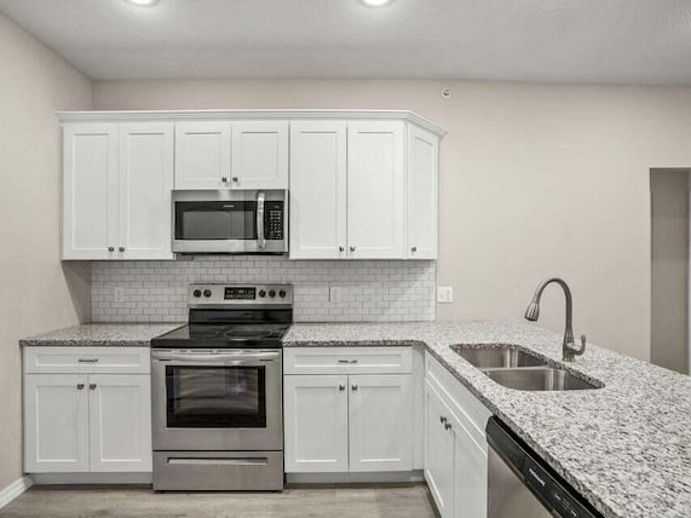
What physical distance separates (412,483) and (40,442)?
88.7 inches

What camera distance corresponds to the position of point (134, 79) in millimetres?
3317

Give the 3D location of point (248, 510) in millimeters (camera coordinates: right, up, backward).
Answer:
(-540, -1401, -2467)

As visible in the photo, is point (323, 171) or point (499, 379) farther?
point (323, 171)

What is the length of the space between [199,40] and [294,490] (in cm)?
283

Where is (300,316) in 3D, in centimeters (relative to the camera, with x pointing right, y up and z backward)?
(-33, -43, -331)

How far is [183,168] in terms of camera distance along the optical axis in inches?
118

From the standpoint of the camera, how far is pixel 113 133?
2.99 metres

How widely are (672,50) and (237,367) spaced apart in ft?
11.2

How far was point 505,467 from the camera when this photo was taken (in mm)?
1388

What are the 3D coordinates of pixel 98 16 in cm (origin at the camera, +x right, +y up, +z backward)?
(-139, 137, -248)

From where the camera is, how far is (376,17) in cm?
250

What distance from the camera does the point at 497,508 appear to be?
1.44 meters

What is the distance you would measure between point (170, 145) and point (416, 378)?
2.23 m

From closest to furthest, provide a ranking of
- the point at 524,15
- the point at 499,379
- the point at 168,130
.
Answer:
the point at 499,379 → the point at 524,15 → the point at 168,130

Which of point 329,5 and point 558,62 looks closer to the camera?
point 329,5

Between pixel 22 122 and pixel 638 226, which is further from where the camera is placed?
pixel 638 226

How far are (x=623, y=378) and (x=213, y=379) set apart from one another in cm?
209

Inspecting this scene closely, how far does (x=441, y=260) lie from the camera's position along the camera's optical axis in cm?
336

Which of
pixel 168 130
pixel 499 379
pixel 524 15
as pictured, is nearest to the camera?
pixel 499 379

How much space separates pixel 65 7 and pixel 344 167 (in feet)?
5.89

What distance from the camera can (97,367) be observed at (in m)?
2.64

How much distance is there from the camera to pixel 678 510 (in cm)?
84
